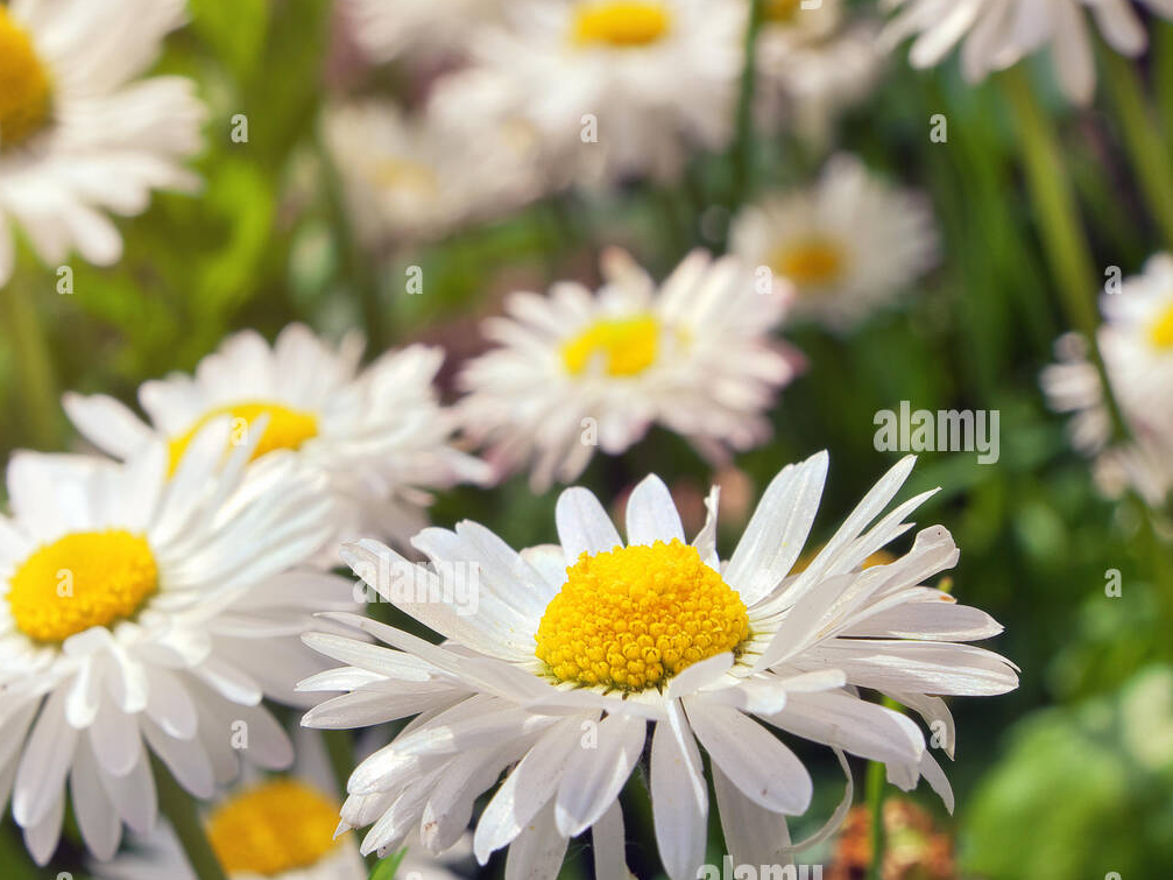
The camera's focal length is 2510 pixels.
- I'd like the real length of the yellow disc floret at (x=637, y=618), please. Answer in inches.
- 0.6 in
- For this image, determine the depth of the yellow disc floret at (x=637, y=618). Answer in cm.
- 18.2 cm
